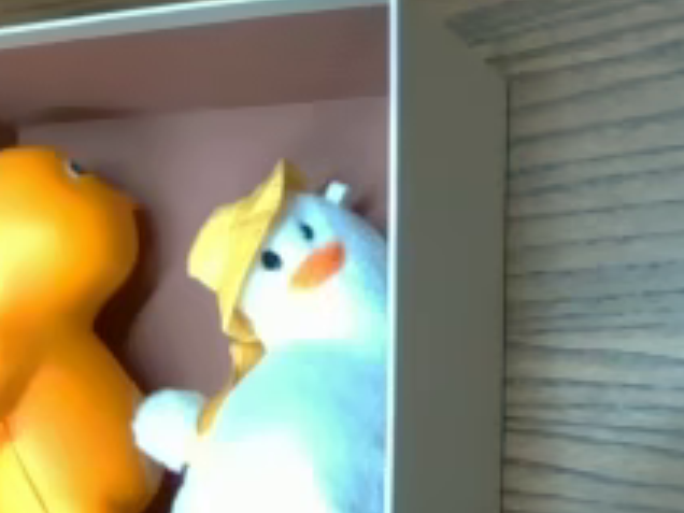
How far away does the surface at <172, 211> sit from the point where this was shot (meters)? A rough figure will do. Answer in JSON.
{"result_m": 0.37}
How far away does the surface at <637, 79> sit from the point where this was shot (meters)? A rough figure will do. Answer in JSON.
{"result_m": 0.31}
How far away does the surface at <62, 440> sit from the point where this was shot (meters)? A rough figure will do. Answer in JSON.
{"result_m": 0.31}
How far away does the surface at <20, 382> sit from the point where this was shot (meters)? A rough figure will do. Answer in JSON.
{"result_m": 0.31}
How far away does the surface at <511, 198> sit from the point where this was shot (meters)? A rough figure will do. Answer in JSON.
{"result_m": 0.32}
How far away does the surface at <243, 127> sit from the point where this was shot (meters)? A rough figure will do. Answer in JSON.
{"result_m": 0.36}
